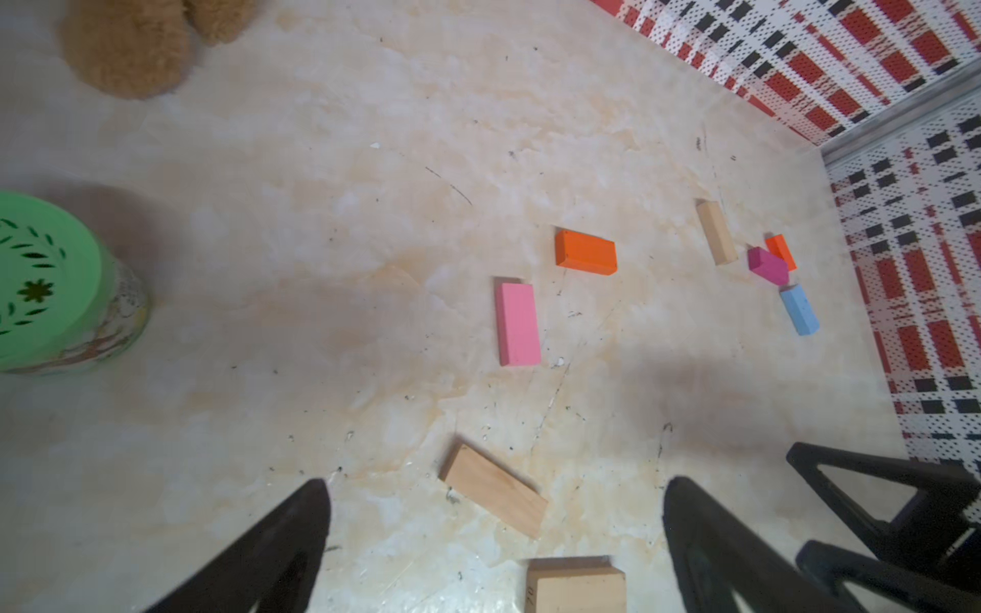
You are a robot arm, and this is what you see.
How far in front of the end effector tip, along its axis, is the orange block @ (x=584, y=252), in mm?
239 mm

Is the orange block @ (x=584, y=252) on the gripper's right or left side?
right

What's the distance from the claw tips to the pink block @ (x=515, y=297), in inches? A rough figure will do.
7 in

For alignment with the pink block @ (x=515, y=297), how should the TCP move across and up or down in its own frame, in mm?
16 mm to the right and 32 mm down

